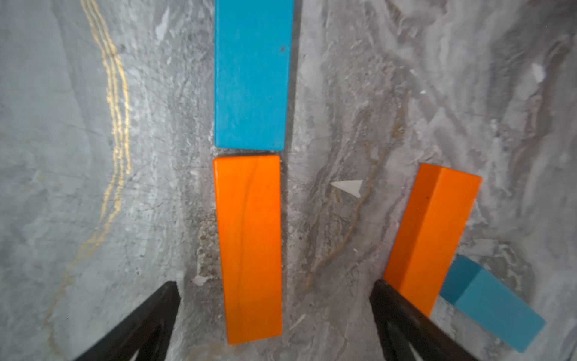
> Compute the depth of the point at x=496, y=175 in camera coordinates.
13 cm.
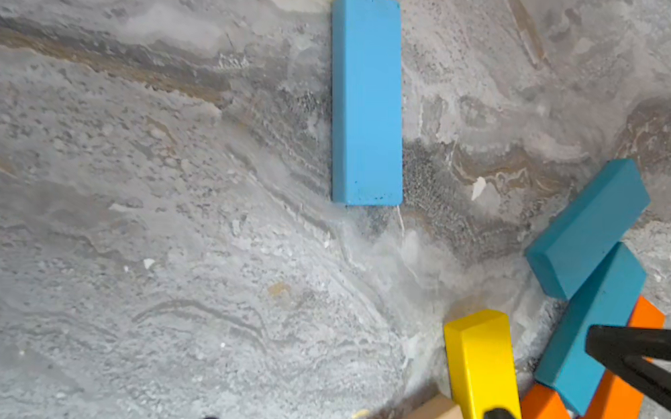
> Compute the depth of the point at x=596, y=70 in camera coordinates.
26 cm.
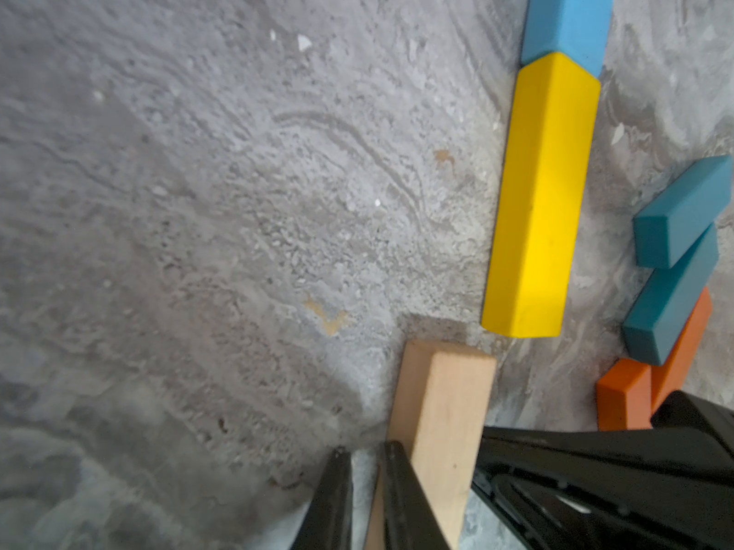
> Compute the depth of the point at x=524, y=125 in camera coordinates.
11 cm.
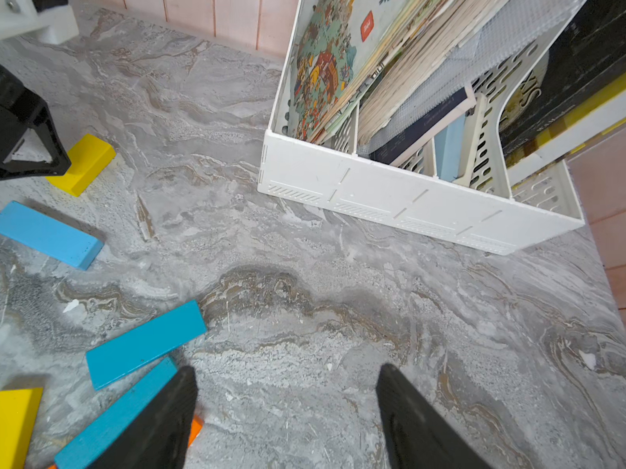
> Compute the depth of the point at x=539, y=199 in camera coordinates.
32 cm.
